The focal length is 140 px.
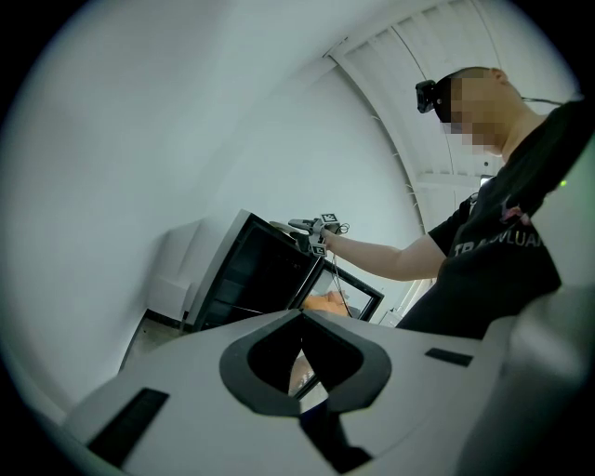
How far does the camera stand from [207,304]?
43.9 cm

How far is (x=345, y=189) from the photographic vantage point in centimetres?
131.9

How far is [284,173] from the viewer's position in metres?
0.982

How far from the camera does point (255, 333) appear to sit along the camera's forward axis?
6.8 centimetres

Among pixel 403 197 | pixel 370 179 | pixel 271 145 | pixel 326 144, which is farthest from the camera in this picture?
pixel 403 197

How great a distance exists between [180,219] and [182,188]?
7.18 inches

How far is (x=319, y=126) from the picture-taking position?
1.065 metres

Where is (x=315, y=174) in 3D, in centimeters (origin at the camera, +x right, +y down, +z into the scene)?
(15.2, -54.5, 111.9)

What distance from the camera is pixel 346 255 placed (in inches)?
18.43

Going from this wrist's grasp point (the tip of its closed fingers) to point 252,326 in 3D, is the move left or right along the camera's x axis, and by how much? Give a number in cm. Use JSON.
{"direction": "left", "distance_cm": 3.5}

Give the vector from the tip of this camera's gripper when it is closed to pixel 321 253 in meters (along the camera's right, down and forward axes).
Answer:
(0.077, 0.000, 0.389)

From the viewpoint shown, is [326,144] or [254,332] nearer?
[254,332]

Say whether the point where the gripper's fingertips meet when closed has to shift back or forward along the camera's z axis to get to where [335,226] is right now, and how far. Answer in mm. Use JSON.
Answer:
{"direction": "forward", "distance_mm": 385}

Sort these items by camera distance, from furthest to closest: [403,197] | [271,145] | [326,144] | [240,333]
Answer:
[403,197] > [326,144] > [271,145] > [240,333]

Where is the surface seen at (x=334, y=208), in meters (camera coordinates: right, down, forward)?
(0.345, -0.283, 1.285)

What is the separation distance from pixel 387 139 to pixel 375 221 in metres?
1.299

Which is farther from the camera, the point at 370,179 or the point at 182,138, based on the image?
the point at 370,179

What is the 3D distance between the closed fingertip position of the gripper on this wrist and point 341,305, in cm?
60.0

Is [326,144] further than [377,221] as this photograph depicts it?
No

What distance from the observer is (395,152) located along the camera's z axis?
69.16 inches

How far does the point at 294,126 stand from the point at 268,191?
596 millimetres

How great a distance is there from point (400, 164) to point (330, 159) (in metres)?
1.633

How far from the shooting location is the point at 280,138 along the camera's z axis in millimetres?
908

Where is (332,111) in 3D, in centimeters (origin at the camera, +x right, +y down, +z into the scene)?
(35.1, -129.5, 110.9)

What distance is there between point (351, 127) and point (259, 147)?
1138 mm

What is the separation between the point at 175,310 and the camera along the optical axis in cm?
61.2

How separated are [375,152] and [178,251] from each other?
2.233m
